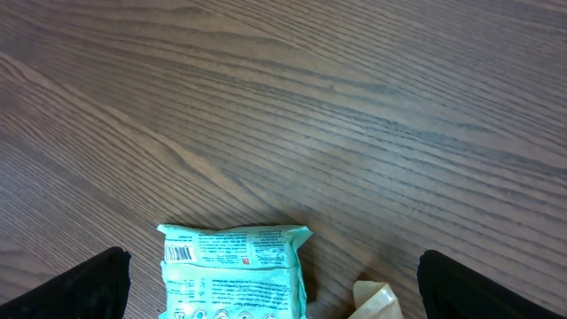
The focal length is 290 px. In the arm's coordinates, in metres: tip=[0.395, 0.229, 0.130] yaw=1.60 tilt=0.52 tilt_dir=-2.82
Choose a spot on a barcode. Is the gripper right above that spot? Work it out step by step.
Barcode: pixel (180, 253)
Going straight down, the gripper lands at: (308, 213)
Offset right in the picture ~ -0.100 m
Offset up in the picture ~ -0.033 m
Picture right, in the arm's axes = (cos(yaw), sin(yaw)) = (cos(1.60), sin(1.60)) = (-0.029, 1.000)
Picture up, in the arm's axes = (-sin(yaw), cos(yaw)) = (-1.000, -0.029)
Move = offset right * picture right + offset up * picture up = -0.100 * (-0.029, 1.000) + (-0.033) * (-1.000, -0.029) = (0.036, -0.099) m
Goal = tip + move = (0.395, 0.229) + (0.036, -0.099) = (0.431, 0.130) m
Length of the move = sqrt(0.036**2 + (-0.099)**2) = 0.105 m
Lined up (within 0.02 m)? 0.105 >= 0.02, so no
